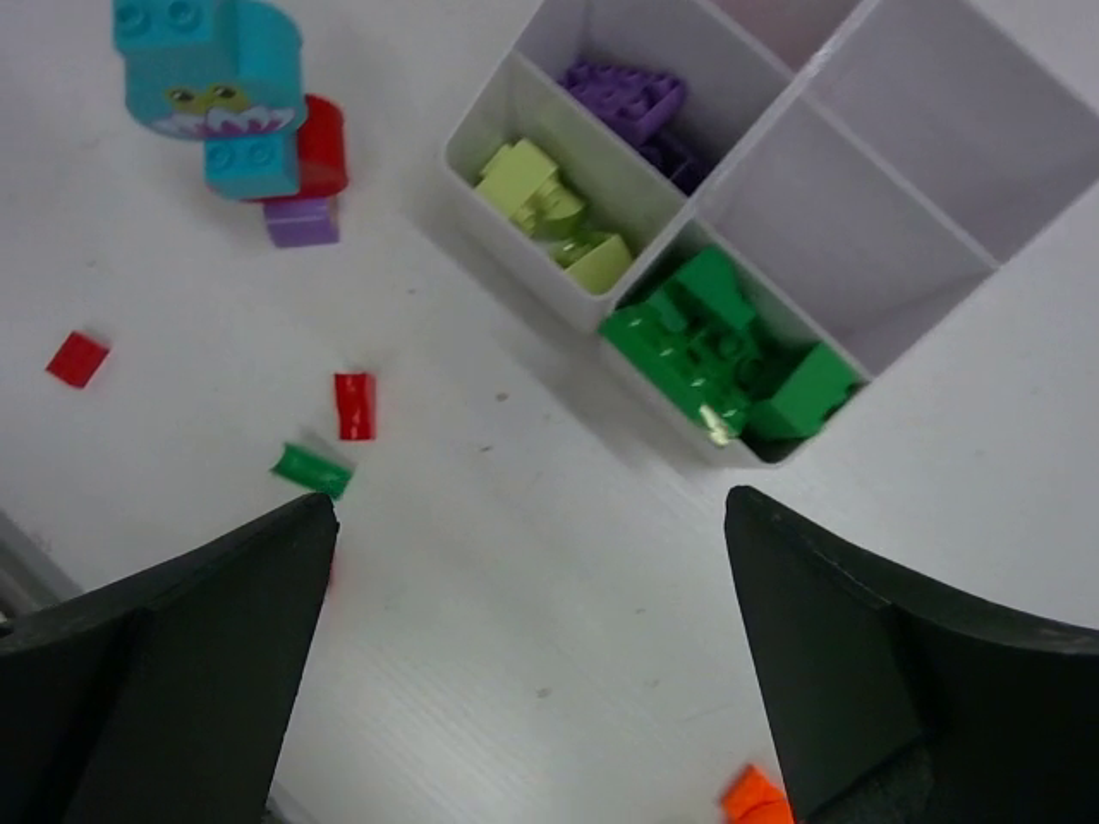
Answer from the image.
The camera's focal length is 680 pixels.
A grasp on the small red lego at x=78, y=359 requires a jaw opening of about 2.0 cm.
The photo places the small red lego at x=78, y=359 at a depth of 33.0 cm.
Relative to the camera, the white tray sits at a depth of 25.3 cm.
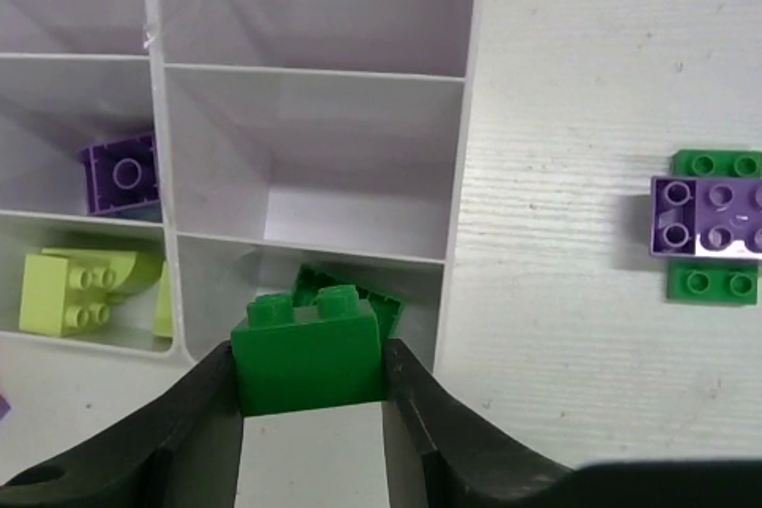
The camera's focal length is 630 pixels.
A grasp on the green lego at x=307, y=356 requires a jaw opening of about 3.1 cm.
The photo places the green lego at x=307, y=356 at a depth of 13.3 cm.
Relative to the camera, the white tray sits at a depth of 25.6 cm.
